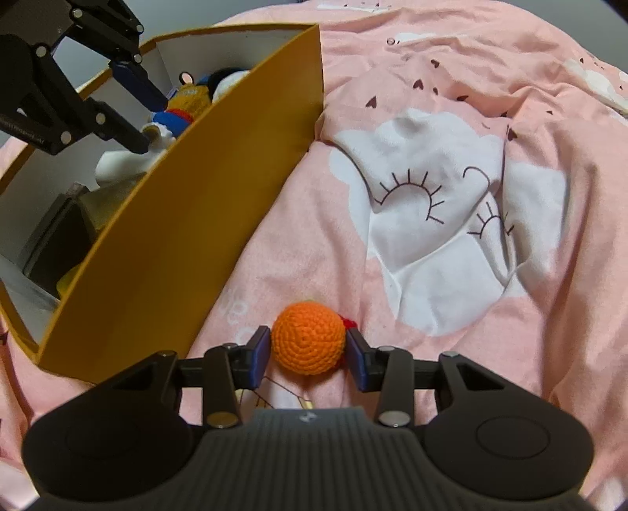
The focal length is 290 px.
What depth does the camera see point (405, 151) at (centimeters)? 20.2 cm
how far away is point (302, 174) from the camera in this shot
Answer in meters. 0.227 m
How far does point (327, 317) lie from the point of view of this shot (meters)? 0.148 m
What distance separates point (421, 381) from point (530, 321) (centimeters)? 10.3 cm
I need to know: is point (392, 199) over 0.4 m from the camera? no
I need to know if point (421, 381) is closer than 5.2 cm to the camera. no
